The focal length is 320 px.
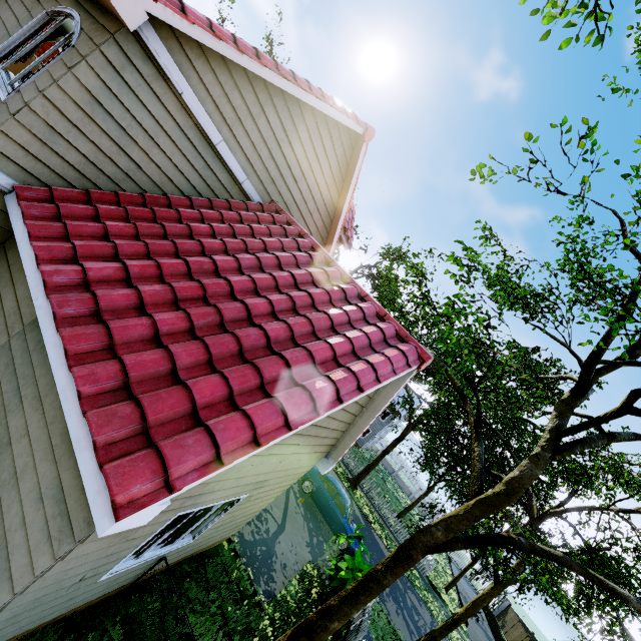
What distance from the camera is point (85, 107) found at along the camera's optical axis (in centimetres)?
472

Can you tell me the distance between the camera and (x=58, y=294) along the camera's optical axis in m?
3.67

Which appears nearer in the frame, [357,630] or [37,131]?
[37,131]

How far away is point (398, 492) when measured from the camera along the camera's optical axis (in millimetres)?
39156

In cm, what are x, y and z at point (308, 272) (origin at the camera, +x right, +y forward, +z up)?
(-22, 608, 90)

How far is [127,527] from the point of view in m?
2.74

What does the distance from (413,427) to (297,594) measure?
1607cm

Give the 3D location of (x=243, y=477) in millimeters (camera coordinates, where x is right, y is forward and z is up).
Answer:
(-1194, 4996, -2443)

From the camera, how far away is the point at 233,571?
25.5 feet

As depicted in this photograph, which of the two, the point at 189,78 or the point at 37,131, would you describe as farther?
the point at 189,78

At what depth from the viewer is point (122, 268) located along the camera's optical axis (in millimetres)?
4344

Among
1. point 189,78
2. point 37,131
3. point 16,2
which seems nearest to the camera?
point 37,131

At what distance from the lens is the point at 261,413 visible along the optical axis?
3527 millimetres

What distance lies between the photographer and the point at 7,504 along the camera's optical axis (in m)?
3.44

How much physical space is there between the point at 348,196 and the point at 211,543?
9367 mm

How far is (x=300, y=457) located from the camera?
6.64 metres

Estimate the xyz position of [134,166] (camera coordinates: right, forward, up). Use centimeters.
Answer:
(-327, 564, 271)

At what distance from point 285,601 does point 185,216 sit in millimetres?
10010

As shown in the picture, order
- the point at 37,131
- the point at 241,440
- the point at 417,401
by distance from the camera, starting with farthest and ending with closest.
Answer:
the point at 417,401 > the point at 37,131 > the point at 241,440

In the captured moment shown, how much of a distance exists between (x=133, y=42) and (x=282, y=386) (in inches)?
208

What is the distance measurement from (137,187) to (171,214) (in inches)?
35.2

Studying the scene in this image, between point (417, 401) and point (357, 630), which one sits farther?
point (417, 401)

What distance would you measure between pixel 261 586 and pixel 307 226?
32.1 ft
